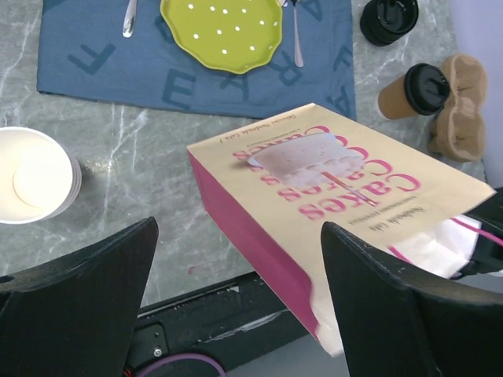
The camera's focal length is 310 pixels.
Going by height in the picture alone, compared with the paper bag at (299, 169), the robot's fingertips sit lower.
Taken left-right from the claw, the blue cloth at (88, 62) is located 218 mm to the left.
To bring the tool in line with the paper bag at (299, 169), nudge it right.
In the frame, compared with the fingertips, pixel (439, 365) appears lower.
